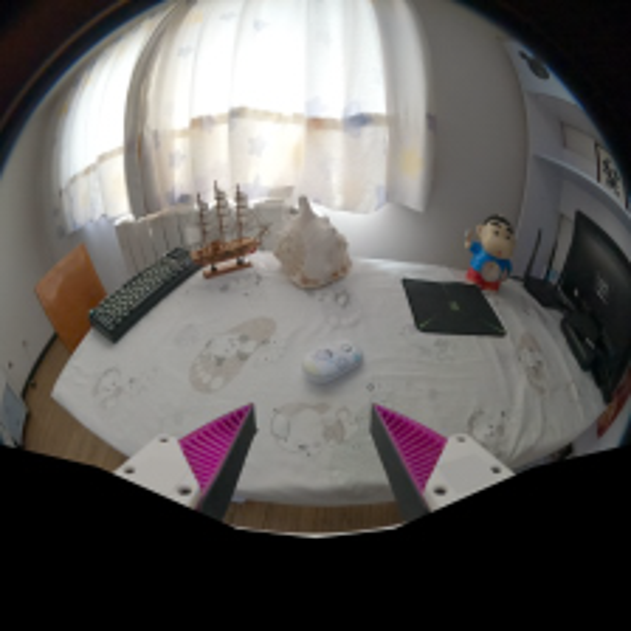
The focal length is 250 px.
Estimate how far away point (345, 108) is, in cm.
52.2
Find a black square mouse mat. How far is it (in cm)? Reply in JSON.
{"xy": [452, 308], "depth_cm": 52.0}
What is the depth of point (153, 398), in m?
0.305
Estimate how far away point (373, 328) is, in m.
0.464
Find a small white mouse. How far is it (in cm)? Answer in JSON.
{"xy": [336, 361], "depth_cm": 36.8}
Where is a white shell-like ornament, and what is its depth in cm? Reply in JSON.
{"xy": [311, 249], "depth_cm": 52.7}
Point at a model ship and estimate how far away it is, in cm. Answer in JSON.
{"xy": [223, 223], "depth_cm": 52.7}
